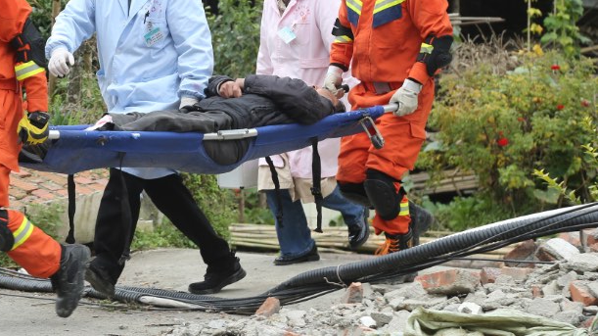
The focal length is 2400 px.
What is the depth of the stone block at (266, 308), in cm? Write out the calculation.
Endpoints: (275, 297), (259, 316)
Actual size ≈ 11.8 cm
Apparent size = √((275 − 259)² + (316 − 297)²) = 25 px
Distance = focal length × actual size ÷ apparent size = 2400 × 11.8 ÷ 25 = 1132.8 cm
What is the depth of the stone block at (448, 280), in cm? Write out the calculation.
Endpoints: (420, 284), (481, 278)
Actual size ≈ 27.2 cm
Apparent size = √((481 − 420)² + (284 − 278)²) = 61 px
Distance = focal length × actual size ÷ apparent size = 2400 × 27.2 ÷ 61 = 1070.2 cm
